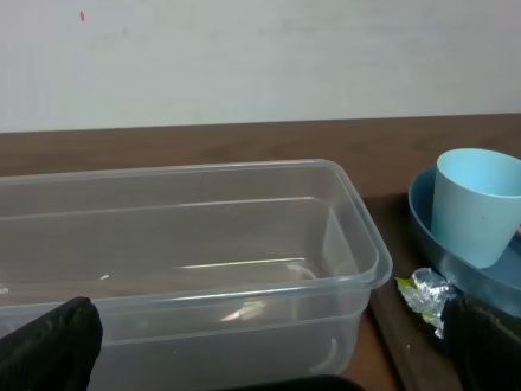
- Fingertips to the silvery foil scrap at x=428, y=290: how far (centimeters)?
- about 23.5 centimeters
